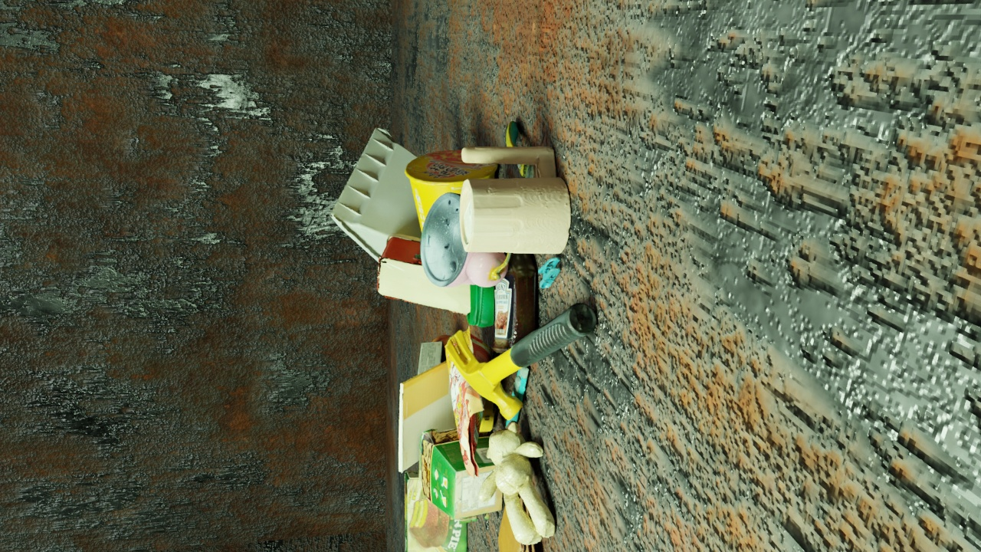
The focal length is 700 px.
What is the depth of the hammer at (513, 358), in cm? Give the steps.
Edges: (585, 303), (492, 403)
Physical size across the view ≈ 15.2 cm
Size in the image = √((585 − 492)² + (403 − 303)²) = 137 px
Depth = focal length × physical size / size in the image = 700 × 15.2 / 137 = 77.7 cm
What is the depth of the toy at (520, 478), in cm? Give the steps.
Edges: (510, 426), (530, 544)
Physical size across the view ≈ 14.5 cm
Size in the image = √((530 − 510)² + (544 − 426)²) = 120 px
Depth = focal length × physical size / size in the image = 700 × 14.5 / 120 = 84.6 cm
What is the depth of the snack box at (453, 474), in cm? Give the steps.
Edges: (444, 442), (463, 521)
Physical size across the view ≈ 12.2 cm
Size in the image = √((463 − 444)² + (521 − 442)²) = 81 px
Depth = focal length × physical size / size in the image = 700 × 12.2 / 81 = 105.4 cm
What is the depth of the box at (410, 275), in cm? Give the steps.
Edges: (378, 268), (470, 288)
Physical size across the view ≈ 14.5 cm
Size in the image = √((470 − 378)² + (288 − 268)²) = 94 px
Depth = focal length × physical size / size in the image = 700 × 14.5 / 94 = 108.0 cm
